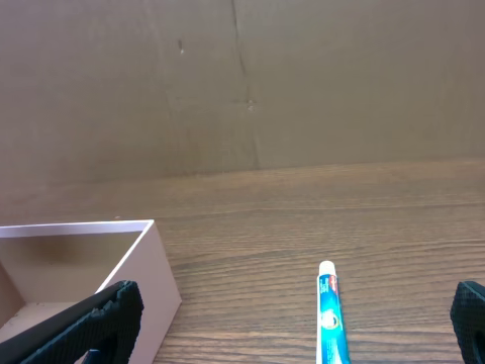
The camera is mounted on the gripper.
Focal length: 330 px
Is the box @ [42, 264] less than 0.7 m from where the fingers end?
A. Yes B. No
A.
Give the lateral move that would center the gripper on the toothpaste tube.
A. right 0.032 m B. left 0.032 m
A.
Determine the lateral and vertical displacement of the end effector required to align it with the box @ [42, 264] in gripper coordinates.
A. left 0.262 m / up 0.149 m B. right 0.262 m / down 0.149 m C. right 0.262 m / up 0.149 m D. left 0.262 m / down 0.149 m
D.
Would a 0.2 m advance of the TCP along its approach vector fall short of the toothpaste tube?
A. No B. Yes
A.
